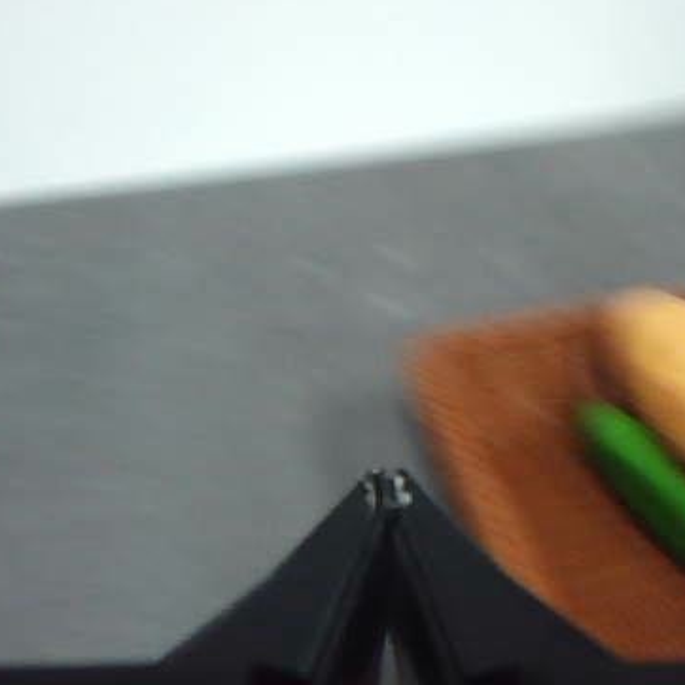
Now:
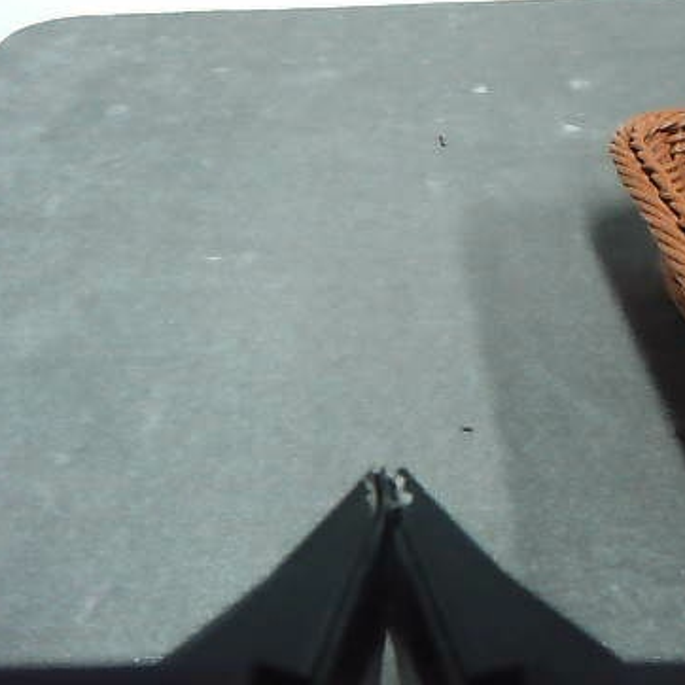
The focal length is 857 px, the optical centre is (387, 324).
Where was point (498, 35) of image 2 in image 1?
[326, 206]
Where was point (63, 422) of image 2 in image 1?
out of view
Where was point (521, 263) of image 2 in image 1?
[351, 441]
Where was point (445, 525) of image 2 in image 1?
on the gripper
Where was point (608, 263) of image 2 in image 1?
[418, 433]
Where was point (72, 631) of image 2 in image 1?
out of view
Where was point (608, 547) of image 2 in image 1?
out of view
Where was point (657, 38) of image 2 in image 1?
[456, 200]
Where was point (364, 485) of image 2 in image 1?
on the gripper
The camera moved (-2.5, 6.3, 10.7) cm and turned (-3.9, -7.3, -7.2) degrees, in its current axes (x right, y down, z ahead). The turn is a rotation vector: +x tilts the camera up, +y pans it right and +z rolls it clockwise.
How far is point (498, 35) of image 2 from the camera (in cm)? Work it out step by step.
Same point in image 1: (326, 206)
Lens distortion: small
Without the rotation = (326, 206) rotated by (3.9, 7.3, 7.2) degrees = (454, 146)
Parallax in y = 146 - 35 = 111 px
Pixels from centre = 146 - 324 = -178 px
Depth = (focal length × move down - pixels from centre × move ahead) / parallax = (857 × 6.3 - (-178) × 10.7) / 111 = (5399.1 - (-1904.6)) / 111 = 7303.7 / 111 = 65.8 cm
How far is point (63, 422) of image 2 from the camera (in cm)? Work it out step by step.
Same point in image 1: out of view, so can't triangulate
Estimated depth ≈ 31.4 cm
